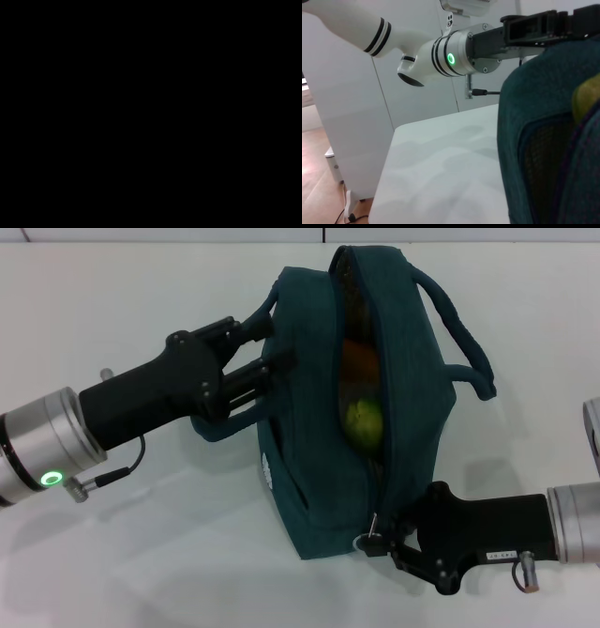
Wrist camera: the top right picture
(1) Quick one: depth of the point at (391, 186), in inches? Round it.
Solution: 18
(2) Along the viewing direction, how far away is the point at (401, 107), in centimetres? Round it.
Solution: 154
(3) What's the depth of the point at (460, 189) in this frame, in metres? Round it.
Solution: 0.41
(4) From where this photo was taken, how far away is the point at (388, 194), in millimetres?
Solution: 433
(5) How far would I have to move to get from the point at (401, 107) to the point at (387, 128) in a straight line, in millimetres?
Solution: 149
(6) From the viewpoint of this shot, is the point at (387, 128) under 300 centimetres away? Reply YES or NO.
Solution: YES
